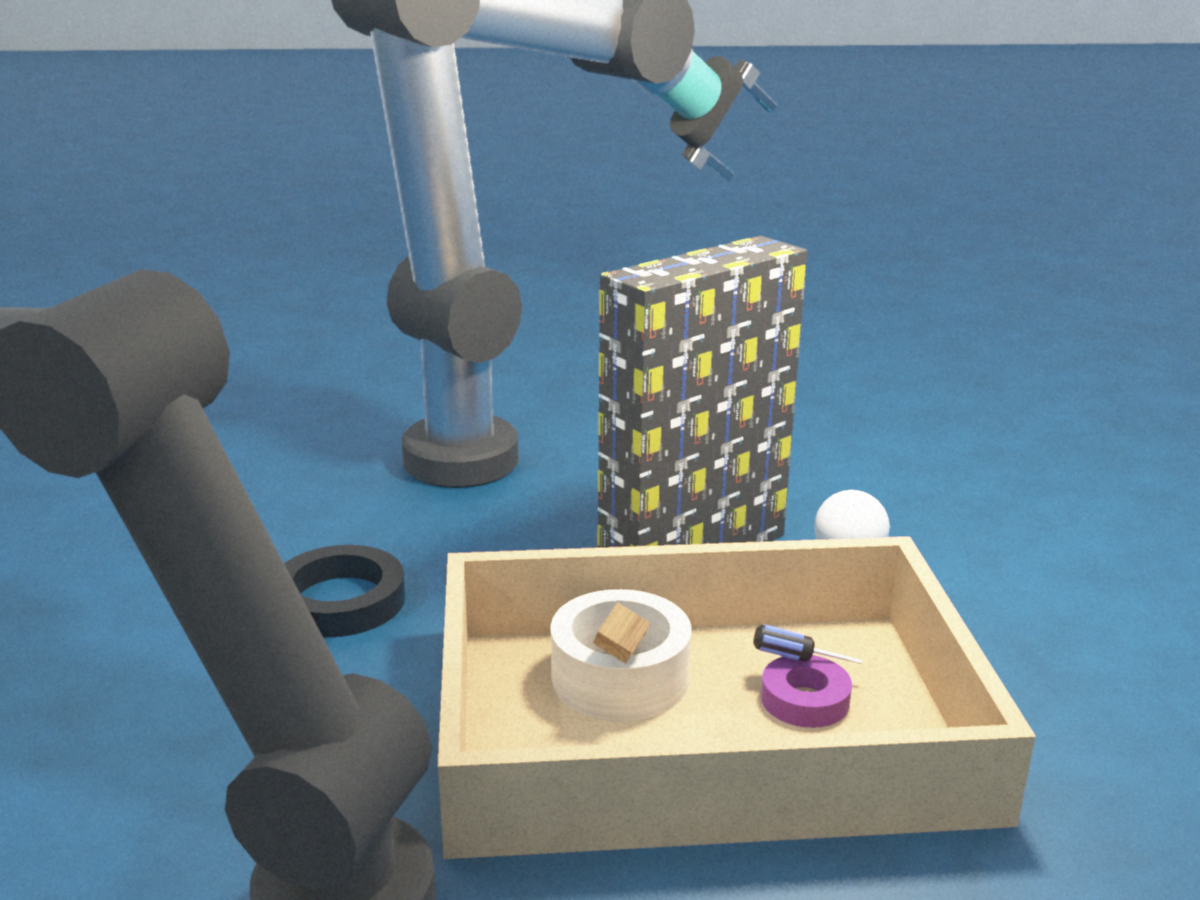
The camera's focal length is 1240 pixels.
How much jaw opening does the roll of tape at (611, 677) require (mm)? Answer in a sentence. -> For the roll of tape at (611, 677), the width is 103 mm.
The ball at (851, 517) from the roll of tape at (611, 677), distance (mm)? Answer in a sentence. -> The ball at (851, 517) and the roll of tape at (611, 677) sit about 307 mm from each other.
